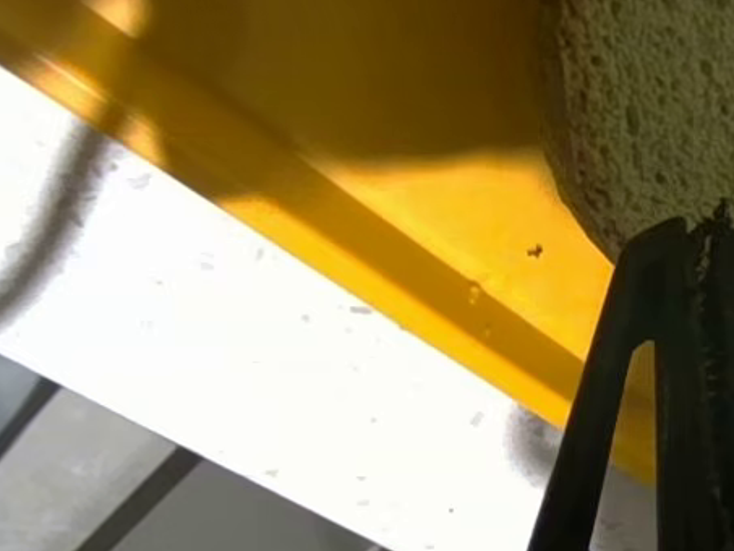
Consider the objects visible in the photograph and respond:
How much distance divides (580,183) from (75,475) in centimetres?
113.6

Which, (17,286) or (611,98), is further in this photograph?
(17,286)

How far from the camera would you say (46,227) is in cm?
19.8

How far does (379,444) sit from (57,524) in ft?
3.598

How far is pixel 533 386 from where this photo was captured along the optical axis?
213mm

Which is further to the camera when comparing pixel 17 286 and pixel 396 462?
pixel 396 462

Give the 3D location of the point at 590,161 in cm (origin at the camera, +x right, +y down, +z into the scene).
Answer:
(3.5, -1.8, 16.3)

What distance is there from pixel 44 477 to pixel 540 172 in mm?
1113

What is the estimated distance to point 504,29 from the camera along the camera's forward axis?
7.23 inches

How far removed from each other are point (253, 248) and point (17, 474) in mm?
1088

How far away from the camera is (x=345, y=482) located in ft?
0.790

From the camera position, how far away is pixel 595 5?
15.1 centimetres

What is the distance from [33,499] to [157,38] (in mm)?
1137

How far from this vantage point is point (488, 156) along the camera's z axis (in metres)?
0.197

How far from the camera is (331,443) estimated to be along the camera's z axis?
0.233m

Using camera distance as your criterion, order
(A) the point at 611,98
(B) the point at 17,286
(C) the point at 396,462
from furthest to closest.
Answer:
1. (C) the point at 396,462
2. (B) the point at 17,286
3. (A) the point at 611,98

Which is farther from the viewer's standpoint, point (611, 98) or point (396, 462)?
point (396, 462)

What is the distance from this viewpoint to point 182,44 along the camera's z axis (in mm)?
182

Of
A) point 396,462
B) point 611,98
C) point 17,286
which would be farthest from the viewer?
point 396,462

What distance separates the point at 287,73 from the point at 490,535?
0.129 metres

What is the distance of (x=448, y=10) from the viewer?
0.181m

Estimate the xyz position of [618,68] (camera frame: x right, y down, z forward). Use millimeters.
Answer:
(38, -32, 157)

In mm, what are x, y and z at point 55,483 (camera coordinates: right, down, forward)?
(-330, 228, 1224)
